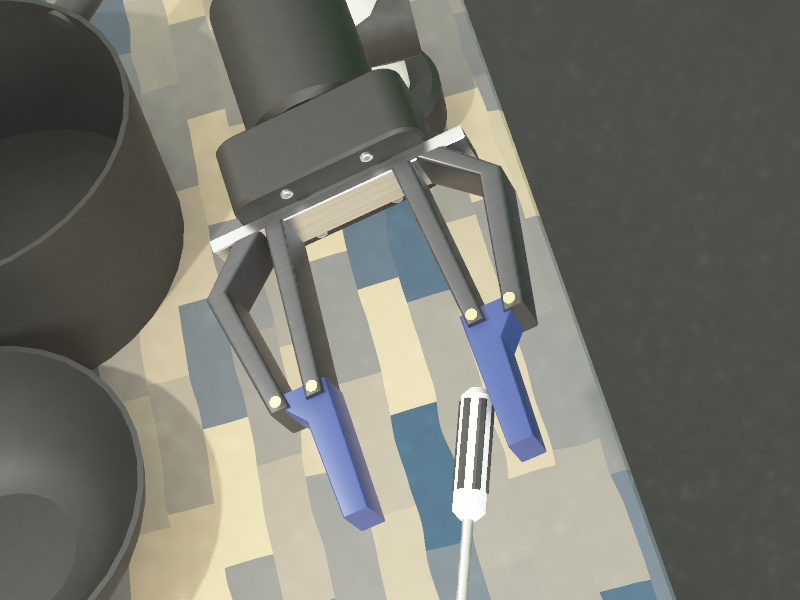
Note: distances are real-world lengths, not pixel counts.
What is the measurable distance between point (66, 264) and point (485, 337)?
1.077 ft

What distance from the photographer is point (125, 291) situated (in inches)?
35.82

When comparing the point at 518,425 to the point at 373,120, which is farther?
the point at 373,120

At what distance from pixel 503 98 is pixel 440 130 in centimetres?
87.8

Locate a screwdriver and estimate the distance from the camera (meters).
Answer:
(471, 472), 0.591 meters

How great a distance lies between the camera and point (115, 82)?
3.105 ft

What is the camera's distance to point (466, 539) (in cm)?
58.6

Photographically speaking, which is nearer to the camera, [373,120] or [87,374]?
[373,120]

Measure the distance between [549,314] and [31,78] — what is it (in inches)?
13.53

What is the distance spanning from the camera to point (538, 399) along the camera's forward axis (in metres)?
0.87

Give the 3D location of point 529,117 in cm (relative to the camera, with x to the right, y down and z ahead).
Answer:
(14.1, -19.8, 181.4)

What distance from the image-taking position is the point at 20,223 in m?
0.99

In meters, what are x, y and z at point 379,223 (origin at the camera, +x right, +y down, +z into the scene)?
(-0.012, -0.044, 0.952)

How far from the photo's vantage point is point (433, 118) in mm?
956

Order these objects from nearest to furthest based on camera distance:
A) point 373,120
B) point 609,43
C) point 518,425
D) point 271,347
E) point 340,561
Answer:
point 518,425
point 373,120
point 340,561
point 271,347
point 609,43

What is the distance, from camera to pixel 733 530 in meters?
1.51

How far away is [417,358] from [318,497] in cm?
9.5

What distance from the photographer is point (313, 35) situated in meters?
0.66
